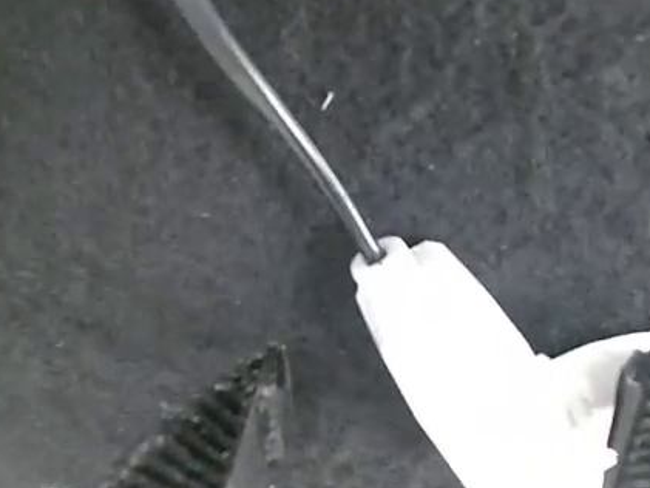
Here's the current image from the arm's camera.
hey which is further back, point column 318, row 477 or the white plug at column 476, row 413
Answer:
Point column 318, row 477 is farther.
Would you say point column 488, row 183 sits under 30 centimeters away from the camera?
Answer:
Yes.
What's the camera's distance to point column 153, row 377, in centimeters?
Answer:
Roughly 14.6 centimeters from the viewpoint.
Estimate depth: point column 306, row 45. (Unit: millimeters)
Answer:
The depth is 113 millimeters.
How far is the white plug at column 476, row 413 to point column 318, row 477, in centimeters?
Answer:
Straight line: 5.2 centimeters.
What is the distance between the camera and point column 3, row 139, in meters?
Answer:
Close to 0.125 meters.
